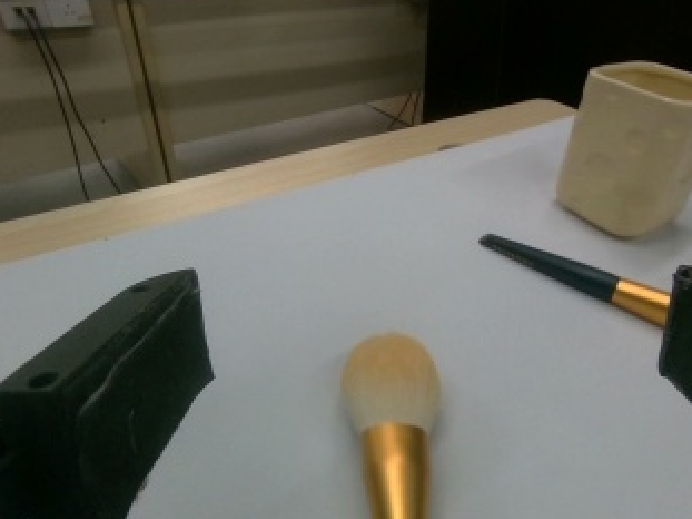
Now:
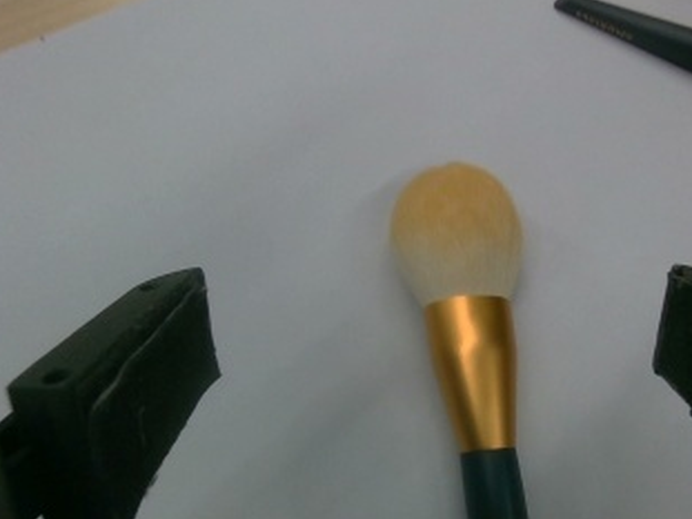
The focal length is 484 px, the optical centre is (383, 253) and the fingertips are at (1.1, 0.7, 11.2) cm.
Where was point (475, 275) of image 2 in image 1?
[399, 408]
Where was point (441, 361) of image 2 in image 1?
[369, 473]
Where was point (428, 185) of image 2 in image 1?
[369, 344]
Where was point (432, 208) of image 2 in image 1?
[370, 358]
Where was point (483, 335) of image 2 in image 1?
[404, 453]
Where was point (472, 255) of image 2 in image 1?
[398, 392]
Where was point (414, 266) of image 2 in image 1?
[354, 400]
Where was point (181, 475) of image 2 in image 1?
out of view
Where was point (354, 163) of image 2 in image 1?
[320, 336]
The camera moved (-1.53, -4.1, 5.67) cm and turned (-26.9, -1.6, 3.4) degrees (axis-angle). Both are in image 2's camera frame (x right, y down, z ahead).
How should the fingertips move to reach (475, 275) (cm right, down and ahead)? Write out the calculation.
In image 1: (399, 408)
Lens distortion: small
With the camera's turn undone = (399, 408) rotated by (26.9, 1.6, -3.4) degrees = (414, 174)
Parallax in y = 174 - 275 = -101 px
Pixels from centre = 174 - 253 = -79 px
Depth = (focal length * move down - pixels from centre * move ahead) / parallax = (484 * (-4.1) - (-79) * 5.67) / (-101) = (-1984.4 - (-447.93)) / (-101) = -1536.47 / (-101) = 15.2 cm
Right of the camera = (x - centre x) * depth / focal length = (475 - 383) * 15.2 / 484 = 2.9 cm
Down from the camera = (y - centre y) * depth / focal length = (275 - 253) * 15.2 / 484 = 0.7 cm
Offset = (right, down, depth) - fingertips = (2.9, 0.7, 15.2) - (1.1, 0.7, 11.2) = (1.8, 0.0, 4.0) cm
Is that point where the fingertips would close? no
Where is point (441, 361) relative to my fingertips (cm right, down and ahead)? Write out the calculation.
In image 1: (369, 473)
Lens distortion: small
With the camera's turn undone = (369, 473) rotated by (26.9, 1.6, -3.4) degrees = (389, 232)
Parallax in y = 232 - 361 = -129 px
Pixels from centre = 232 - 253 = -21 px
Depth = (focal length * move down - pixels from centre * move ahead) / parallax = (484 * (-4.1) - (-21) * 5.67) / (-129) = (-1984.4 - (-119.07)) / (-129) = -1865.33 / (-129) = 14.5 cm
Right of the camera = (x - centre x) * depth / focal length = (441 - 383) * 14.5 / 484 = 1.7 cm
Down from the camera = (y - centre y) * depth / focal length = (361 - 253) * 14.5 / 484 = 3.2 cm
Offset = (right, down, depth) - fingertips = (1.7, 3.2, 14.5) - (1.1, 0.7, 11.2) = (0.6, 2.5, 3.3) cm
Is that point where the fingertips would close? no
